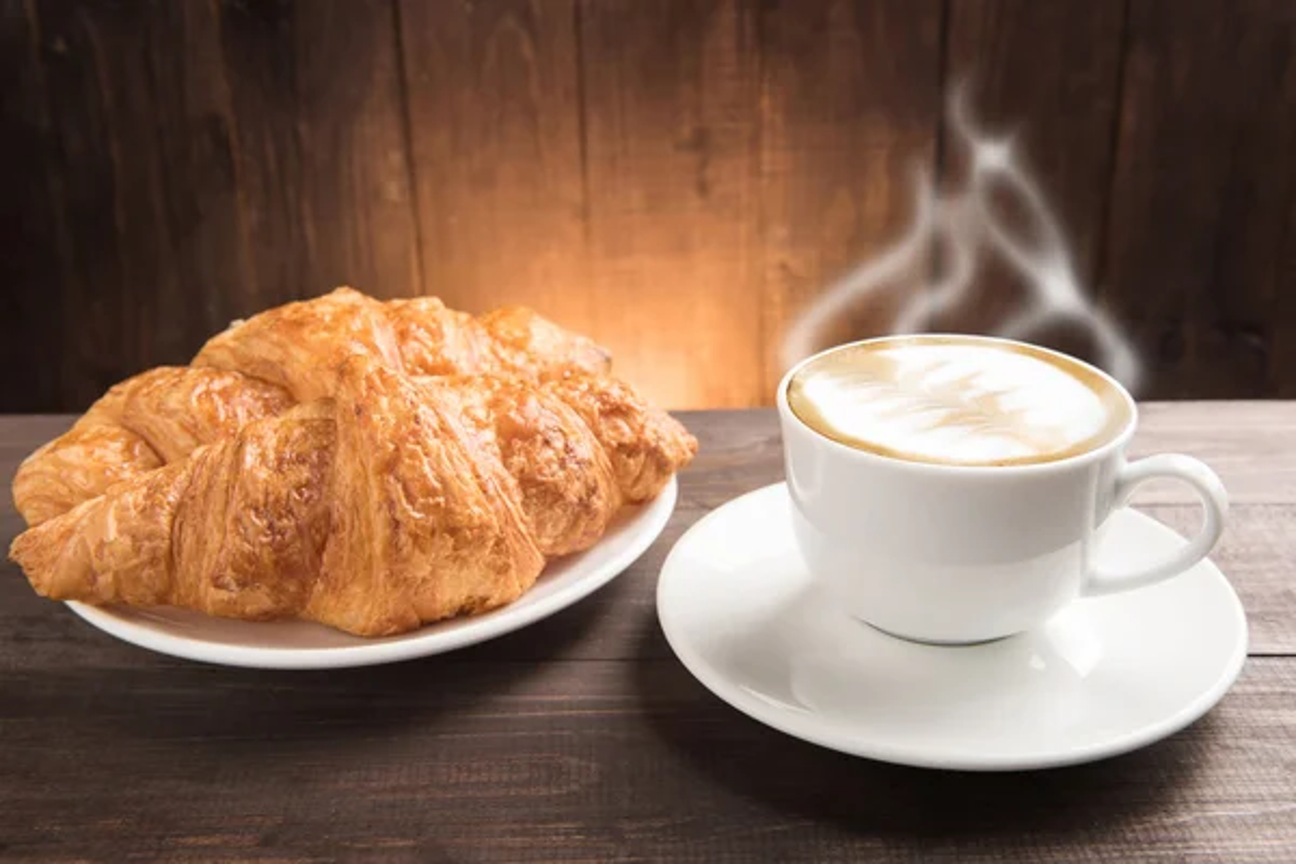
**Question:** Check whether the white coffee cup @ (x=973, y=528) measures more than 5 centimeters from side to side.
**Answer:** Yes

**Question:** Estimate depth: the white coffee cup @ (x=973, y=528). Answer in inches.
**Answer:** About 17.8 inches.

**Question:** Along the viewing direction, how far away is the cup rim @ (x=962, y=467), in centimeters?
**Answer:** I'd say 44.8 centimeters.

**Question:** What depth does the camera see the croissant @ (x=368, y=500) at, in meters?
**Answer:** I'd say 0.484 meters.

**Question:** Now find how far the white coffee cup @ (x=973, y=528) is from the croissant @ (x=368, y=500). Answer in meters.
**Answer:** Around 0.152 meters.

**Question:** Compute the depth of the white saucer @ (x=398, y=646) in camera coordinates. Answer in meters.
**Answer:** About 0.472 meters.

